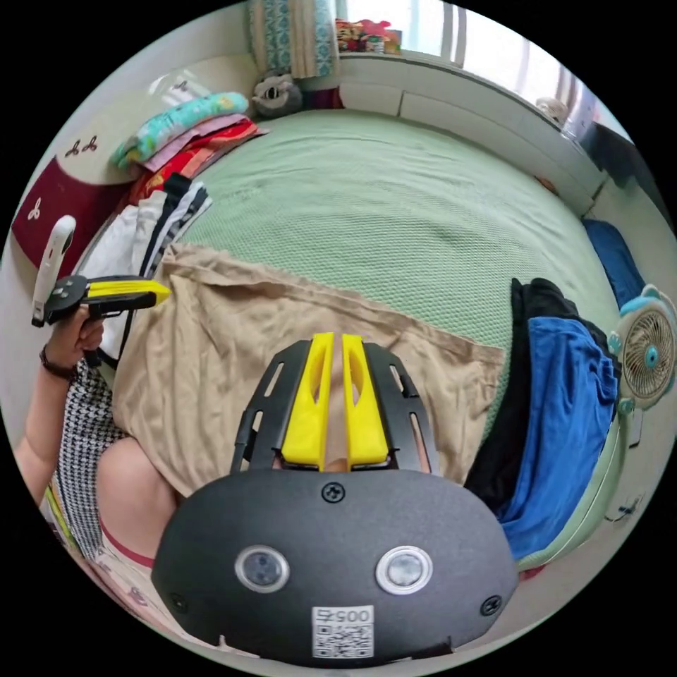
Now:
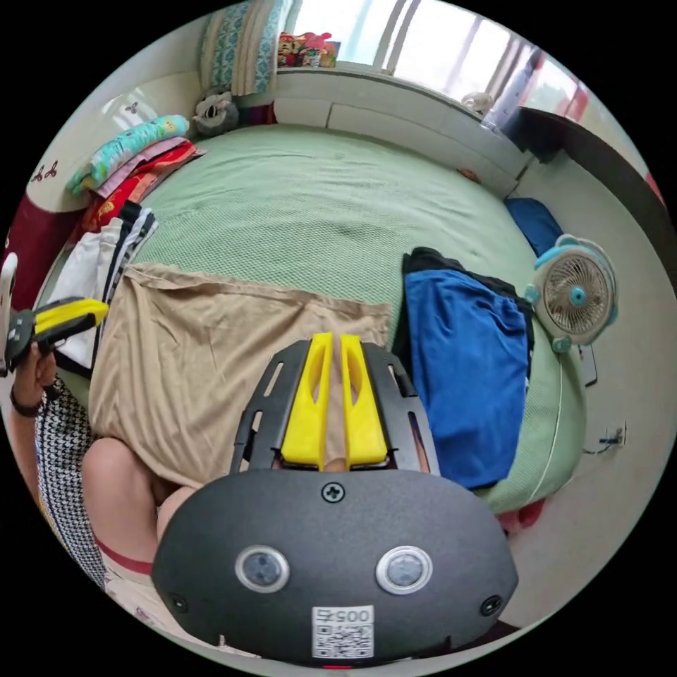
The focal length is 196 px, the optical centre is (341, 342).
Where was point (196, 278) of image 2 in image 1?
[254, 272]
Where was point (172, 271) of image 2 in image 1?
[222, 259]
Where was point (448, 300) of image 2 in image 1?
[576, 366]
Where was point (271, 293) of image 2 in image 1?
[356, 308]
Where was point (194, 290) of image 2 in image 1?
[250, 288]
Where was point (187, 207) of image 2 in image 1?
[247, 185]
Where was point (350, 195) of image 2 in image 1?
[443, 192]
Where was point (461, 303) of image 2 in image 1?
[582, 368]
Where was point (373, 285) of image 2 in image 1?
[481, 316]
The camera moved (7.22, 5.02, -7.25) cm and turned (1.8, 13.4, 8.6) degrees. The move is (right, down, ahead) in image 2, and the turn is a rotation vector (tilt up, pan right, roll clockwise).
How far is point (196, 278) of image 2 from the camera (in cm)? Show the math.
Same point in image 1: (254, 272)
Lens distortion: too large to triangulate
Depth by eye ≈ 29.3 cm
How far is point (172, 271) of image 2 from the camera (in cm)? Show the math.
Same point in image 1: (222, 259)
Lens distortion: too large to triangulate
Depth by eye ≈ 27.9 cm
